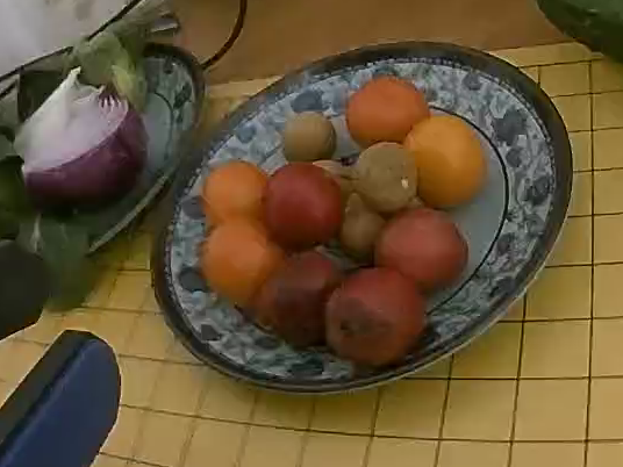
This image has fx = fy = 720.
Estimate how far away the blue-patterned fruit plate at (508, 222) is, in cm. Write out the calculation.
Real size ~ 17.4 cm
Edge pixels: (165, 317), (560, 120)
Apparent size = sqrt((560 - 165)**2 + (317 - 120)**2) = 441 px
Distance from the camera = focal length * real size / apparent size = 720 * 17.4 / 441 = 28.4 cm
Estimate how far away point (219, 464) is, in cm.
22.9
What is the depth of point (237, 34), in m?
0.44
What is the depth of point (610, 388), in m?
0.21
